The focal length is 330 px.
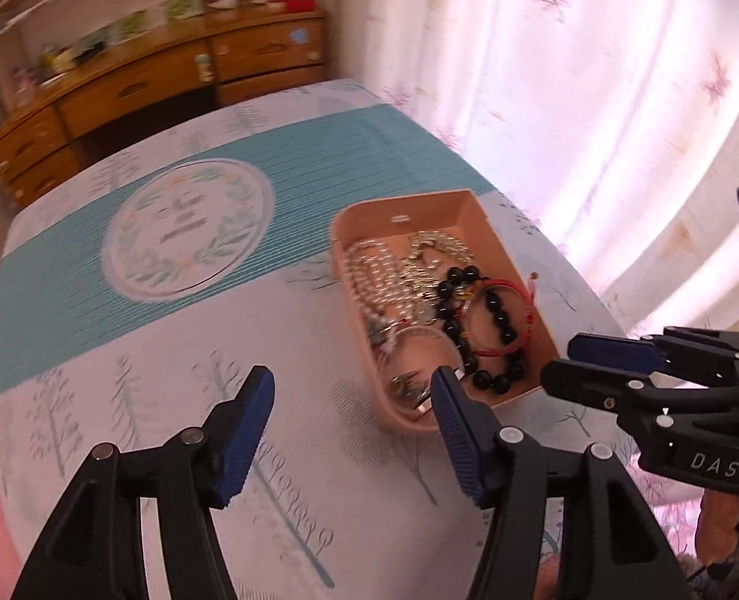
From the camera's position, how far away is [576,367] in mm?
124

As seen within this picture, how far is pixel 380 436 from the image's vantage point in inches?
8.28

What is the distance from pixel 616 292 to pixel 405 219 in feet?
0.88

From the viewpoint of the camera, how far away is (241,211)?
0.31 metres

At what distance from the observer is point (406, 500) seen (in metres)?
0.19

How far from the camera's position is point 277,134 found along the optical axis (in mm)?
382

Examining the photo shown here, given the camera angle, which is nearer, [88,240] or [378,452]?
[378,452]

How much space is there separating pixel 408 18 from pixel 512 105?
0.36m

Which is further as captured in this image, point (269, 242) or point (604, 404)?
point (269, 242)

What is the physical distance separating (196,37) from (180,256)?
0.77m

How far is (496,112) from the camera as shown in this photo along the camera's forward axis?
0.38 m

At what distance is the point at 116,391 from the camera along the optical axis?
201 millimetres

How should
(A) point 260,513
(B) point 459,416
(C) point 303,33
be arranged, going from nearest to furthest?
(B) point 459,416 < (A) point 260,513 < (C) point 303,33

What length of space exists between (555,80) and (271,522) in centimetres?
53.0

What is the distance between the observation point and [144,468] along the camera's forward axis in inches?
2.38

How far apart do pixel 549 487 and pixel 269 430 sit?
18.6cm

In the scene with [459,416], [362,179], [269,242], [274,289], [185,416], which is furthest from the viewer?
[362,179]

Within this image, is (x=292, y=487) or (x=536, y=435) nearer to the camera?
(x=292, y=487)

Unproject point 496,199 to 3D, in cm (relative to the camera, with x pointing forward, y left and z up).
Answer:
(34.2, -14.7, 11.3)

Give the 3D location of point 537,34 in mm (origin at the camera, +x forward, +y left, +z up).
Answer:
(261, -216, 322)

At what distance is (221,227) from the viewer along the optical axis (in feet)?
0.96

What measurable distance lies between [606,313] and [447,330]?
0.631ft

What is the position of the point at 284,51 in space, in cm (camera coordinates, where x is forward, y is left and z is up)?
(72.1, 24.1, 72.1)
